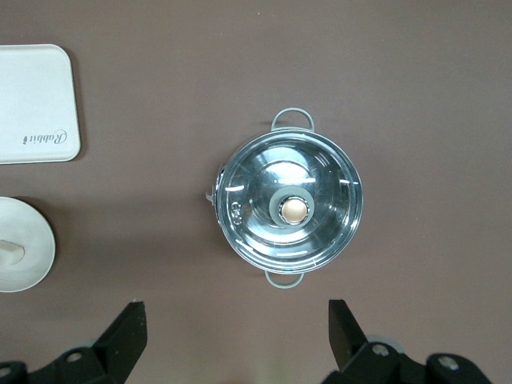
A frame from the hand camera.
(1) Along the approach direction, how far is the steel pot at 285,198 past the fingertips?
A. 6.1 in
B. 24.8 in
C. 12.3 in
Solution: C
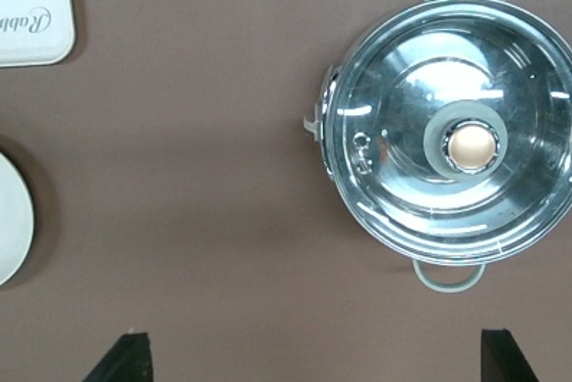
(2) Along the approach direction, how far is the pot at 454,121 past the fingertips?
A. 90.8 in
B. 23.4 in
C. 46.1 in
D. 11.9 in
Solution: D
